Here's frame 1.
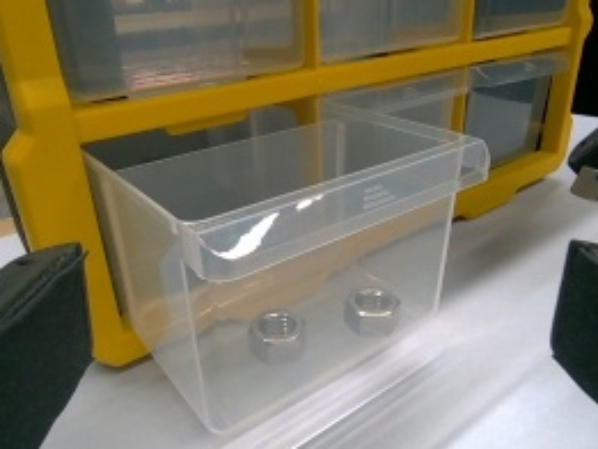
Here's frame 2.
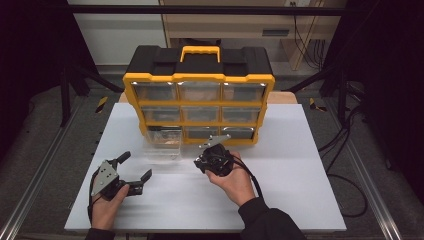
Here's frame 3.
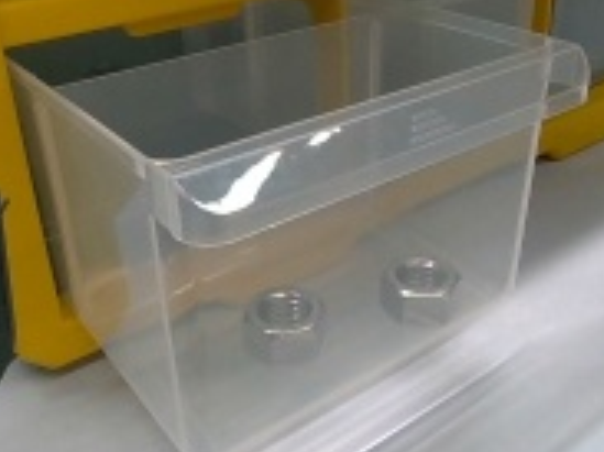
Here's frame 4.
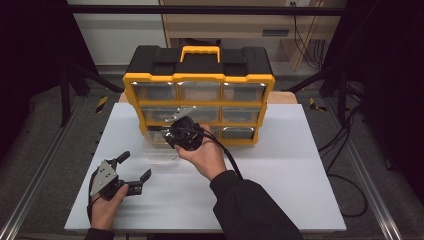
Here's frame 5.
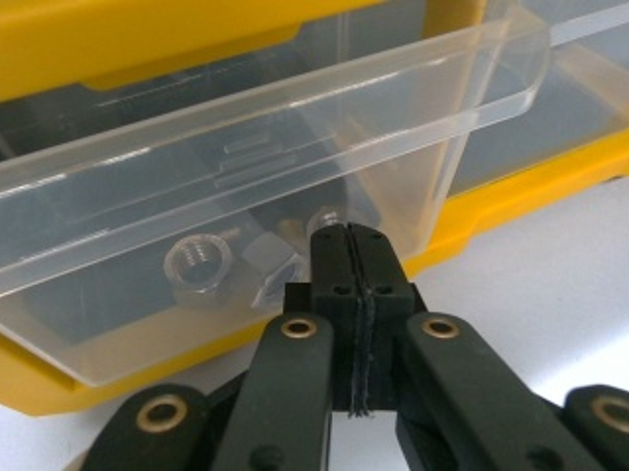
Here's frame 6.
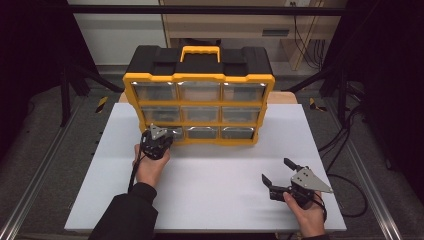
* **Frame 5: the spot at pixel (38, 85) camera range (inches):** 2.4
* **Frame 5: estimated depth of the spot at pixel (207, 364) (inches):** 5.4
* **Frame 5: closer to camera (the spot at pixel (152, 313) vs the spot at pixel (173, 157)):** spot at pixel (173, 157)
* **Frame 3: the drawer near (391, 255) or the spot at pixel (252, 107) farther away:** spot at pixel (252, 107)
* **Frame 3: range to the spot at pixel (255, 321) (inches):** 6.6
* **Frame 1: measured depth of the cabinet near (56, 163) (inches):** 6.8
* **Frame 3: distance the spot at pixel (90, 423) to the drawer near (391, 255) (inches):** 4.0
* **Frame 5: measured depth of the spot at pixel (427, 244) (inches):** 5.7
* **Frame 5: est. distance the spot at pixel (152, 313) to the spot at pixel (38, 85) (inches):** 2.0
